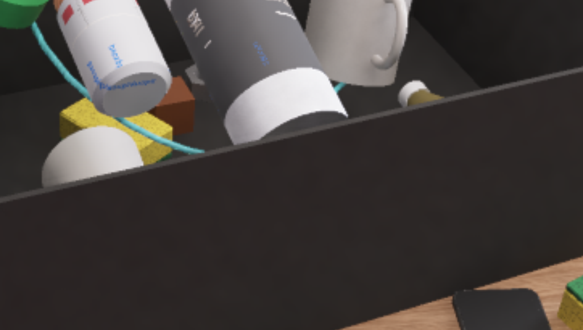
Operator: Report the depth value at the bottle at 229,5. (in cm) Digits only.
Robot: 100.0
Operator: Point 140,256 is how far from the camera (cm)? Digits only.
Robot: 91.2
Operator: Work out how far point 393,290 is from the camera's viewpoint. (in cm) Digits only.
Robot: 107.0
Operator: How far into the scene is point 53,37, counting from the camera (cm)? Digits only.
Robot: 125.5
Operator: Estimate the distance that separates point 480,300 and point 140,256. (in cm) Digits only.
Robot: 33.0
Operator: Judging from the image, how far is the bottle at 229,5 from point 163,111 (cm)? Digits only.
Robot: 24.4
